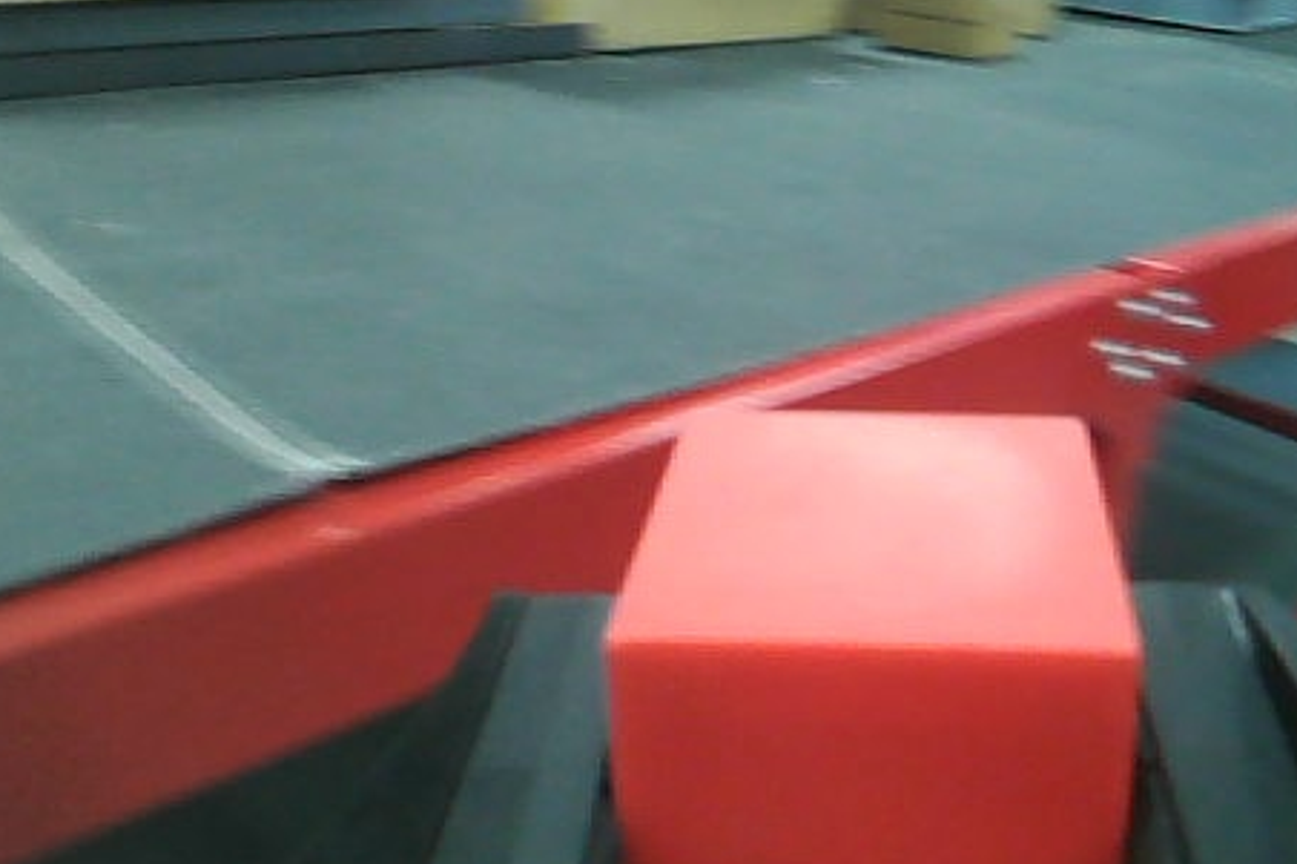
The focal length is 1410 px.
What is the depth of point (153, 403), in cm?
69.4
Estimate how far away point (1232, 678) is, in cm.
9.9
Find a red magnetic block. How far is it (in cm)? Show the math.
Pixel: (873, 638)
Edge pixels: (612, 723), (1134, 723)
Size in pixels = 1134 − 612 = 522 px
Real size ≈ 3.4 cm
Depth = focal length × real size ÷ size in pixels = 1410 × 3.4 ÷ 522 = 9.2 cm
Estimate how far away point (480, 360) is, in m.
0.784
